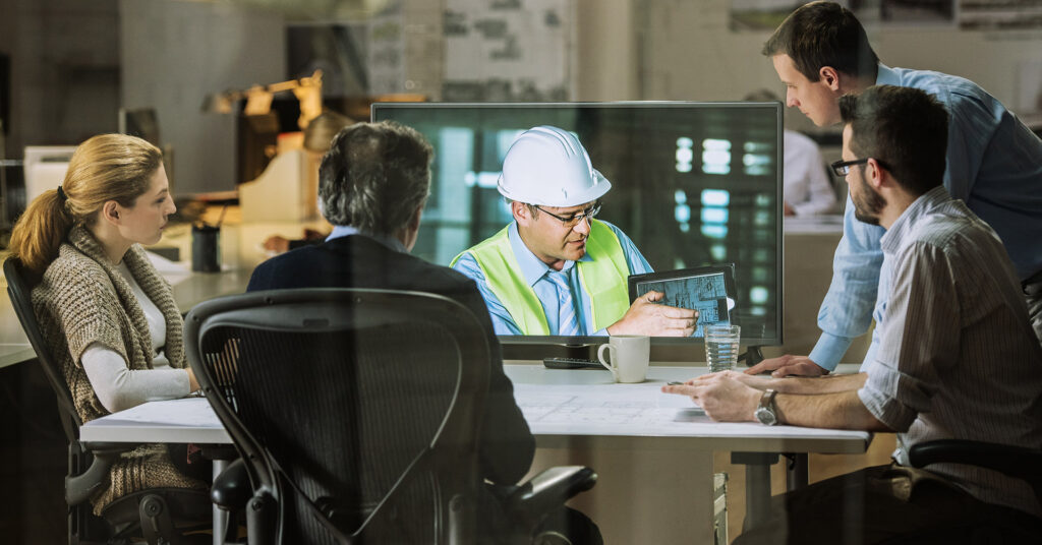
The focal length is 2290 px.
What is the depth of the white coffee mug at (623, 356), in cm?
510.9
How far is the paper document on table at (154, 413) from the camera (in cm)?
487.4
